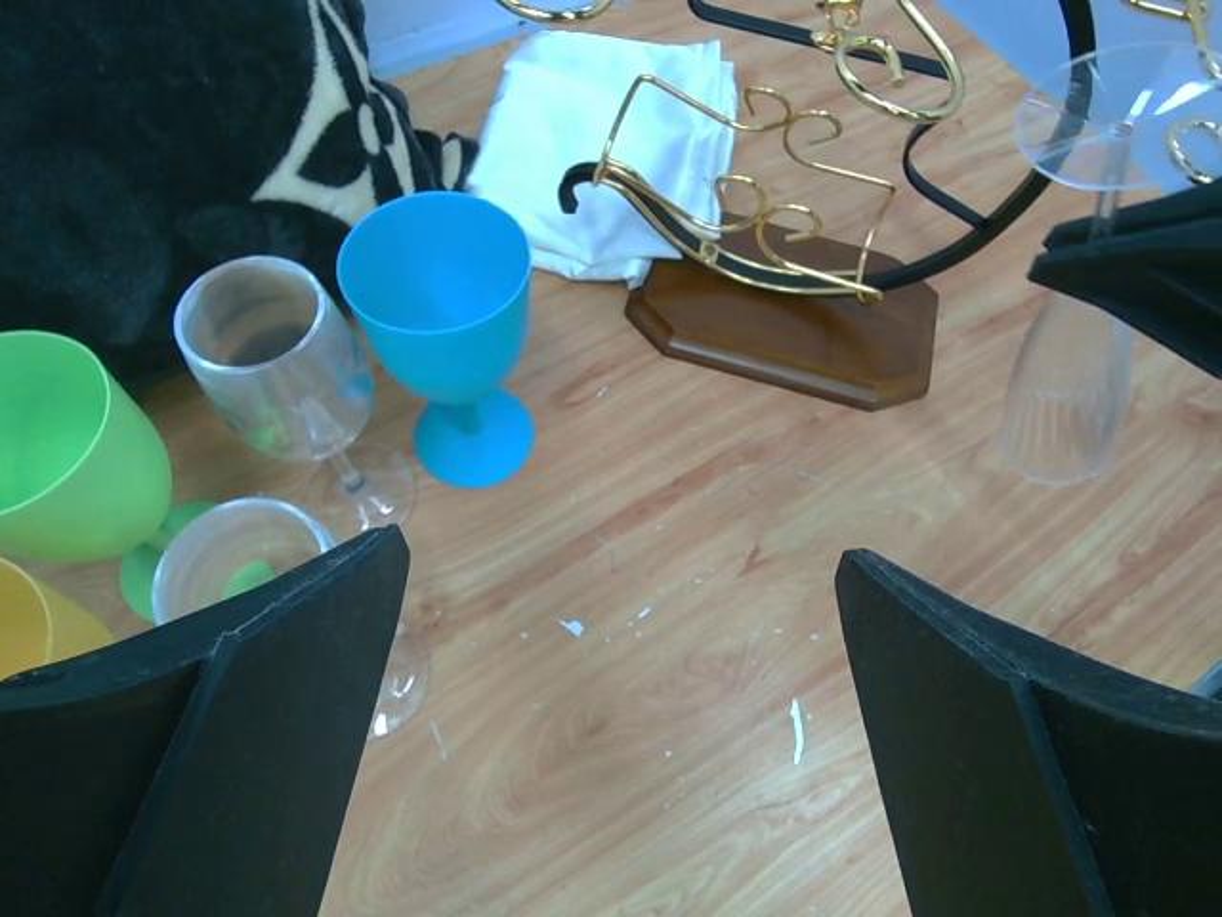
1. Output the position of the blue cup relative to the camera: x, y, z in cm, axes x right, y down, z forward.
-9.5, -10.0, 37.7
